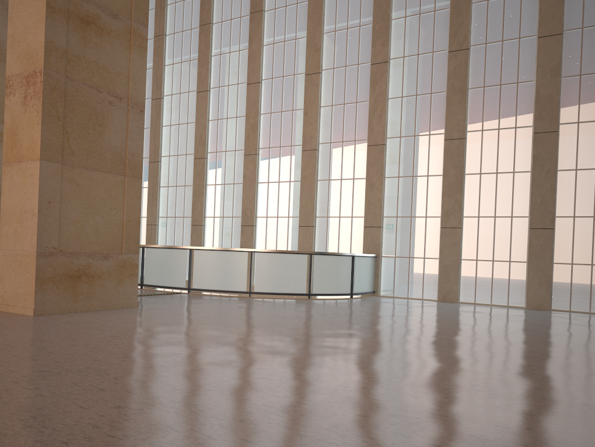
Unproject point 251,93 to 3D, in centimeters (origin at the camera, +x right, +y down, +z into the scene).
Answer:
(-229, -636, 2591)

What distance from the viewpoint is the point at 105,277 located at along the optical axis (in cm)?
1323

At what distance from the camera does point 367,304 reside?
707 inches

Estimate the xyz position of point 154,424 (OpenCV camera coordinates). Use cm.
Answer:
(-133, 186, 469)

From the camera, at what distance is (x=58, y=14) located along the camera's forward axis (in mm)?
12218

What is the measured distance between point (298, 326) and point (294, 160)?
45.7 ft

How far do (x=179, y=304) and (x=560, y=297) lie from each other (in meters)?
13.4

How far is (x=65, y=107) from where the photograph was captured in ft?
40.6

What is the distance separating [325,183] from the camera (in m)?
23.6

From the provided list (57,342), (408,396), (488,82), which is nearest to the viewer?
(408,396)

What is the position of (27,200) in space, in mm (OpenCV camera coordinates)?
(-6188, -516, 11899)

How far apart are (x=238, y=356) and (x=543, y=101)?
1630 cm

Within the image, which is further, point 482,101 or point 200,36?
point 200,36

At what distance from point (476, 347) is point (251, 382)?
5.26 metres

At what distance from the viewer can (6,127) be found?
492 inches

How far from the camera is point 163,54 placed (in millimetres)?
29187

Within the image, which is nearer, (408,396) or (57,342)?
(408,396)

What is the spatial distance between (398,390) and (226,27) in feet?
80.8

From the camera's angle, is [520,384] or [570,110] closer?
[520,384]

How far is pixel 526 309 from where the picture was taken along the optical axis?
18497 millimetres

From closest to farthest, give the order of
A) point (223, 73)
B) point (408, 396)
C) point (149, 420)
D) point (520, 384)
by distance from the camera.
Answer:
point (149, 420), point (408, 396), point (520, 384), point (223, 73)

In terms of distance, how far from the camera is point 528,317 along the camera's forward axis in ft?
51.4

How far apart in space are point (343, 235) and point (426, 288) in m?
4.37
